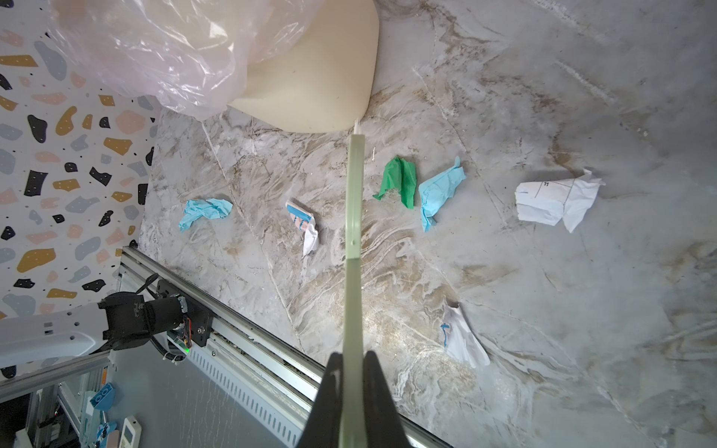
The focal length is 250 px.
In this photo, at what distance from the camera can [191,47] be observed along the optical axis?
0.517 ft

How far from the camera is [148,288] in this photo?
0.62 metres

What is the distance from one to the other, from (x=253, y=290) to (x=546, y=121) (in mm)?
487

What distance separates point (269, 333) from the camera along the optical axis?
454 mm

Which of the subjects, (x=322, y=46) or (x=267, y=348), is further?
(x=267, y=348)

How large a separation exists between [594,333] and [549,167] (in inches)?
6.33

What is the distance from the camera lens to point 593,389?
0.796 ft

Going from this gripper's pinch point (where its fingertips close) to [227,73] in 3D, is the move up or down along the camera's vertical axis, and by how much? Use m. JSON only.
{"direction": "up", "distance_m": 0.146}

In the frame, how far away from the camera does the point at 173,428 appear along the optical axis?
0.55m

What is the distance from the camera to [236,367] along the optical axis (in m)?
0.47

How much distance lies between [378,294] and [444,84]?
0.27 m

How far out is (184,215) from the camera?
0.57 meters

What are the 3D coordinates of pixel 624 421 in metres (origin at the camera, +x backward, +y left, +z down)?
(-0.232, -0.251, 0.172)

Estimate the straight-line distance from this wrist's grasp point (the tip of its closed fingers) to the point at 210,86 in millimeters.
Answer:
193

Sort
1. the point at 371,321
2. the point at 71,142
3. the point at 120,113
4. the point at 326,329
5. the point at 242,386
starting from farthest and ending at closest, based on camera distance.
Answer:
the point at 120,113 → the point at 71,142 → the point at 242,386 → the point at 326,329 → the point at 371,321

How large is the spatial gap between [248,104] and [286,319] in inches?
12.16

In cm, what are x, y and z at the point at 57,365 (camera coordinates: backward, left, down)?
(-62.4, 73.4, 33.2)

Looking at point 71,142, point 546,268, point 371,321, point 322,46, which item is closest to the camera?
point 322,46

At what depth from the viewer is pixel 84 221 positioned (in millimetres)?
622

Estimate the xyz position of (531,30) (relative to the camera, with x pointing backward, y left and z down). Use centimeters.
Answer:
(-28.2, -20.1, -20.1)

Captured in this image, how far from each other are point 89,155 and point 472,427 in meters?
0.91

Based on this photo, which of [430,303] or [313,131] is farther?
[313,131]

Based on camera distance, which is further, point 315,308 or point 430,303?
point 315,308

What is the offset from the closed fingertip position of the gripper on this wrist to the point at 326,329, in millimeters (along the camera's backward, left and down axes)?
(-290, 39, 103)

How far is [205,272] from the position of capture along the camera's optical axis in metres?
0.53

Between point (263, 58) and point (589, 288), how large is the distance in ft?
1.18

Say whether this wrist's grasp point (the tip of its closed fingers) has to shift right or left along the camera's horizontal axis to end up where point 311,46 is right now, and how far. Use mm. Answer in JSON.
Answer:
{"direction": "left", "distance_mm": 37}
